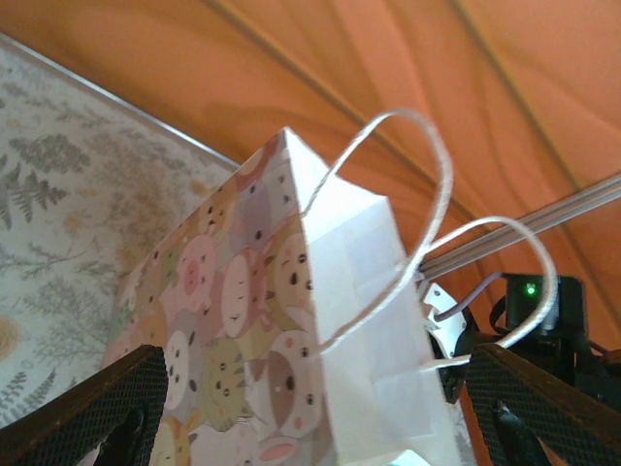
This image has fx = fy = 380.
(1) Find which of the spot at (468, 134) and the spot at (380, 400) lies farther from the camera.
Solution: spot at (468, 134)
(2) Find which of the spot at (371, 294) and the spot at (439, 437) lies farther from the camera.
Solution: spot at (371, 294)
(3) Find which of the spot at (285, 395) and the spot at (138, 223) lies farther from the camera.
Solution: spot at (138, 223)
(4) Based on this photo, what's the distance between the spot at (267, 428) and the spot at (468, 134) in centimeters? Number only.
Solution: 62.6
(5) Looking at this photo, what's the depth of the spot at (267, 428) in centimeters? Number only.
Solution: 18.1
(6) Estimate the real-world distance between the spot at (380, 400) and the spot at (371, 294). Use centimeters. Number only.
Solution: 7.7
